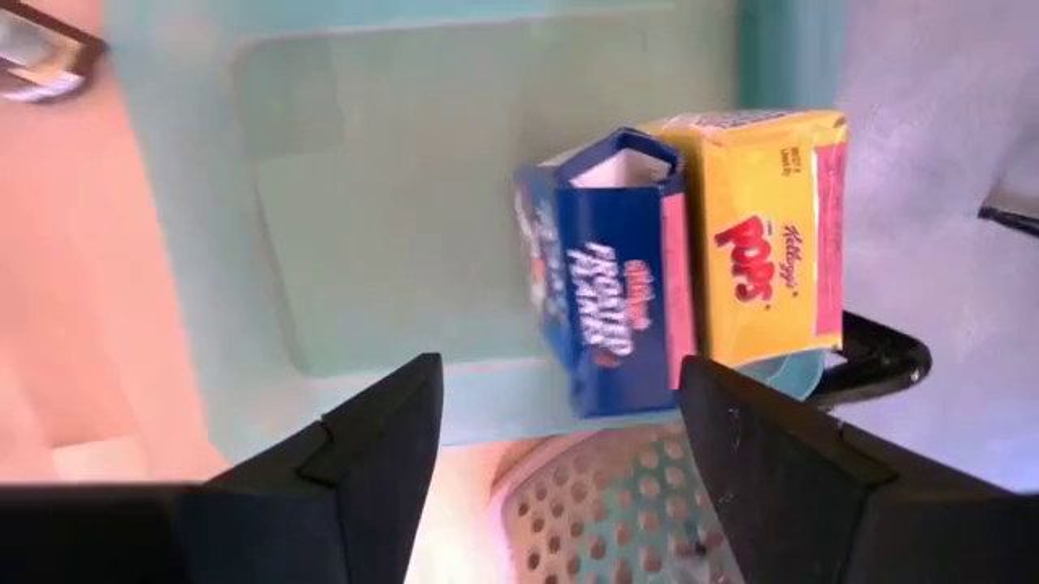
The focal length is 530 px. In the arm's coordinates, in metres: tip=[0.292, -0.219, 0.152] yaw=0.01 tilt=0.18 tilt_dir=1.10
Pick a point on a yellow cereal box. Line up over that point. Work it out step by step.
Yellow cereal box: at (763, 154)
Going straight down, the gripper lands at: (512, 261)
Gap right in the picture ≈ 0.057 m
Gap up in the picture ≈ 0.047 m
Picture right, in the arm's axes = (cos(yaw), sin(yaw)) = (cos(0.01), sin(0.01)) = (1.000, 0.010)
Picture up, in the arm's axes = (-sin(yaw), cos(yaw)) = (-0.010, 1.000)
Move = gap right × picture right + gap up × picture up = 0.057 × (1.000, 0.010) + 0.047 × (-0.010, 1.000) = (0.057, 0.048) m
New position = tip + move = (0.292, -0.219) + (0.057, 0.048) = (0.349, -0.171) m
Length of the move = √(0.057² + 0.048²) = 0.075 m
Lined up already (within 0.02 m)? 0.075 ≥ 0.02, so no
